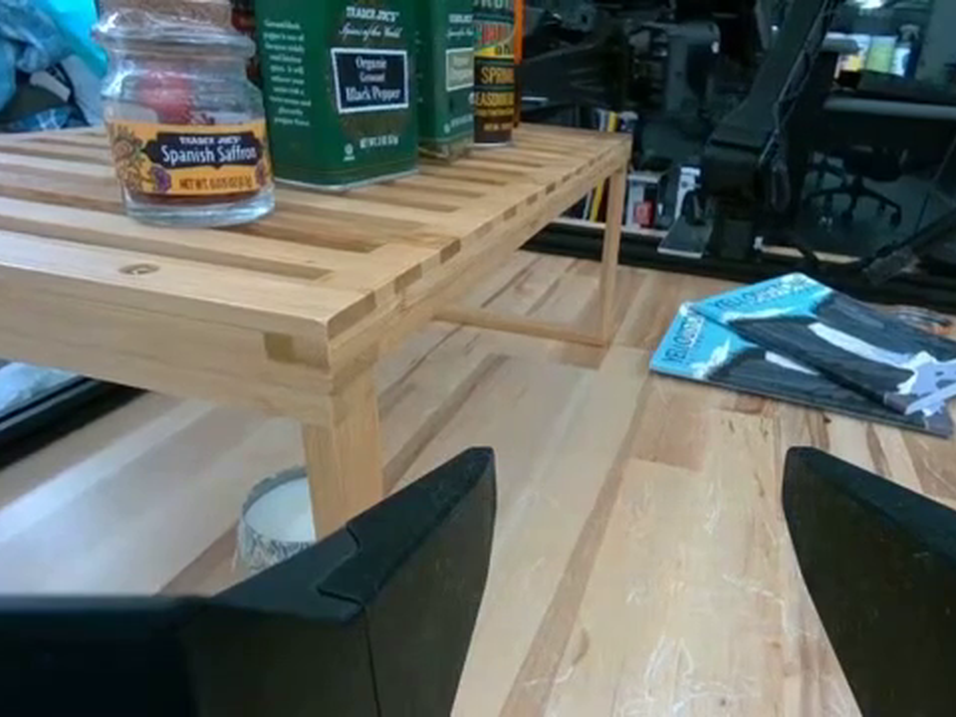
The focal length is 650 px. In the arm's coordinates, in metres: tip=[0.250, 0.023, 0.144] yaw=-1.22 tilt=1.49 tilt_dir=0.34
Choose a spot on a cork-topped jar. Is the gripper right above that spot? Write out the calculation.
Cork-topped jar: pixel (178, 92)
Going straight down, the gripper lands: below the image
Gap right in the image ≈ -0.119 m
Gap up in the image ≈ 0.097 m
Image right, in the arm's axes = (cos(yaw), sin(yaw)) = (cos(-1.22), sin(-1.22)) = (0.344, -0.939)
Image up, in the arm's axes = (-sin(yaw), cos(yaw)) = (0.939, 0.344)
Move = gap right × image right + gap up × image up = -0.119 × (0.344, -0.939) + 0.097 × (0.939, 0.344) = (0.050, 0.145) m
Target = tip + move = (0.250, 0.023) + (0.050, 0.145) = (0.300, 0.168) m
Length of the move = √(0.050² + 0.145²) = 0.153 m
Lined up (within 0.02 m)? 0.153 ≥ 0.02, so no
